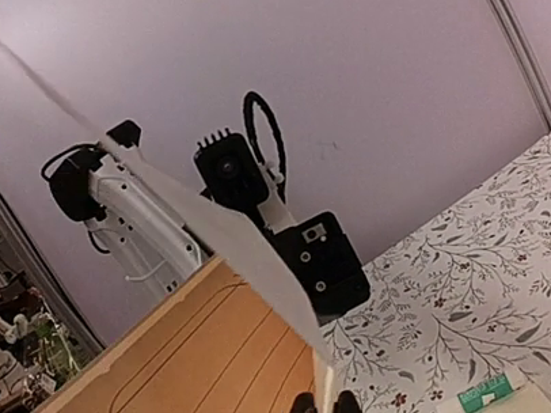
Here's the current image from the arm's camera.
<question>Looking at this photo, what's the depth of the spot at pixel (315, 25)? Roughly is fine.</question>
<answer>Its depth is about 77 centimetres.</answer>
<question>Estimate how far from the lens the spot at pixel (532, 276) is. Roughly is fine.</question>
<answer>Close to 51 centimetres.</answer>
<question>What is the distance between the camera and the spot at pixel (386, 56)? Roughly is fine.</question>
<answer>Close to 79 centimetres.</answer>
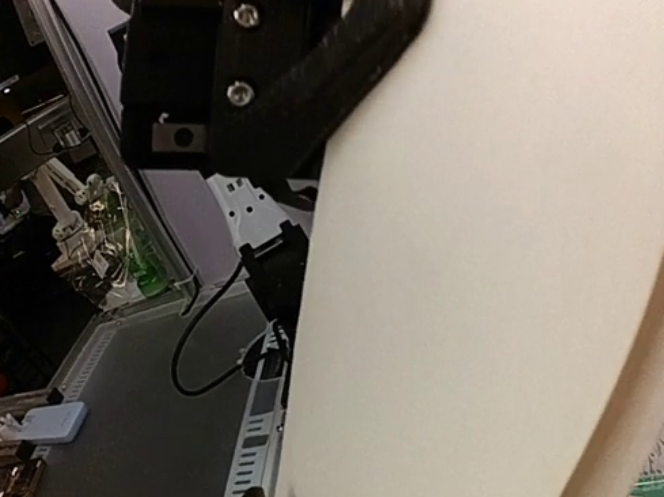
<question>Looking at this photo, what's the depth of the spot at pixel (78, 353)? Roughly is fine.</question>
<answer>Its depth is about 75 centimetres.</answer>
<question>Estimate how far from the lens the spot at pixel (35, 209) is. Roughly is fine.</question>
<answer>Close to 307 centimetres.</answer>
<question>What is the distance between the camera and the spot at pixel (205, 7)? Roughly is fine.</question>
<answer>Close to 12 centimetres.</answer>
